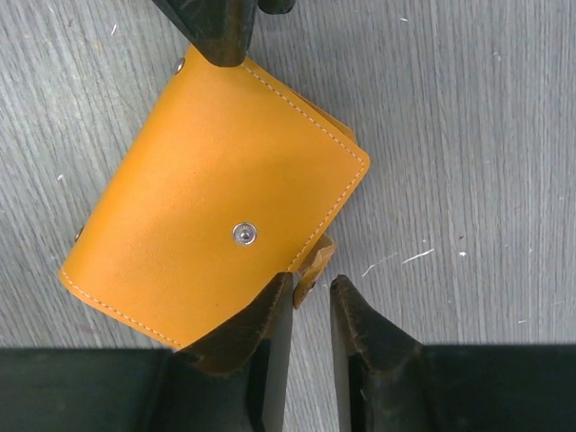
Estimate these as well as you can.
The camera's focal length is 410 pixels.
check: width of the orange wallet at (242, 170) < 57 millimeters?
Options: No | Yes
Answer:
No
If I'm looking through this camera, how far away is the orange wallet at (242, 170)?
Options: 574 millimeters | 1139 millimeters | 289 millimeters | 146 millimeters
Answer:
146 millimeters
